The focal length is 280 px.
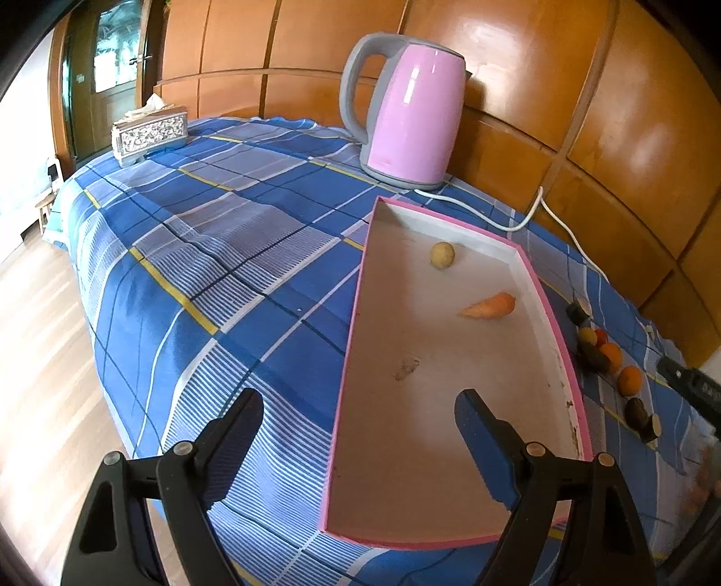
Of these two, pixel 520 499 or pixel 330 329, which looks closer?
pixel 520 499

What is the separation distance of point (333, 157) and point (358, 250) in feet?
0.95

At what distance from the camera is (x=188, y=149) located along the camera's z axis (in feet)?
1.40

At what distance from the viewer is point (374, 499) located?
0.417 feet

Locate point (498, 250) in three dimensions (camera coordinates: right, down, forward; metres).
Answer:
(0.174, -0.079, 0.306)

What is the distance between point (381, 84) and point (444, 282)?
31.0 cm

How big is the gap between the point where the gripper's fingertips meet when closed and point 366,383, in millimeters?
44

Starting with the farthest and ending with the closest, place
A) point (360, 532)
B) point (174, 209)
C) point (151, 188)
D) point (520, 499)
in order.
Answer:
point (151, 188), point (174, 209), point (360, 532), point (520, 499)

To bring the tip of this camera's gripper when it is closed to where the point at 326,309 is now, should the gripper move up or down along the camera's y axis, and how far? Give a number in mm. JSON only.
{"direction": "up", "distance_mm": 39}

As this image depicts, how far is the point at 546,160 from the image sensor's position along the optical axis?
0.39 metres

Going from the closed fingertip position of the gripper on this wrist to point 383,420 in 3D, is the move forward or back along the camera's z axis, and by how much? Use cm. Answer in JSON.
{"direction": "forward", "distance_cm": 2.9}

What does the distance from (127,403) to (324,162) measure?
0.44 meters

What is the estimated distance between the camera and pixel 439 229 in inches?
11.93

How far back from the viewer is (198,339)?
0.17 m

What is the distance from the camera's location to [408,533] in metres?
0.12

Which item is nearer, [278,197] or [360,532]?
[360,532]

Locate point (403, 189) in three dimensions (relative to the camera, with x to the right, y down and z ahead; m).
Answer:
(0.071, -0.196, 0.398)

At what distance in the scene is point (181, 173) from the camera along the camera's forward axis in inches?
13.51

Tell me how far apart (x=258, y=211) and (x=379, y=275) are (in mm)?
161

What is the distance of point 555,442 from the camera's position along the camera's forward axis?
0.16 m

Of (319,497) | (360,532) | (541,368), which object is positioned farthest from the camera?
(541,368)

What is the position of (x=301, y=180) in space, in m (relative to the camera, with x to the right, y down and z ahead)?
(-0.082, -0.194, 0.361)

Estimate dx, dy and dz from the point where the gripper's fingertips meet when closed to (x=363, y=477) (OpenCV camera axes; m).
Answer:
(0.003, 0.056, 0.004)

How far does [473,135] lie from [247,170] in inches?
17.23

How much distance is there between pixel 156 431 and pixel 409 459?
0.20 meters

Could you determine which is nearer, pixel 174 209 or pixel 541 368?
pixel 541 368

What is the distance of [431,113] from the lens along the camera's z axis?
30.8cm
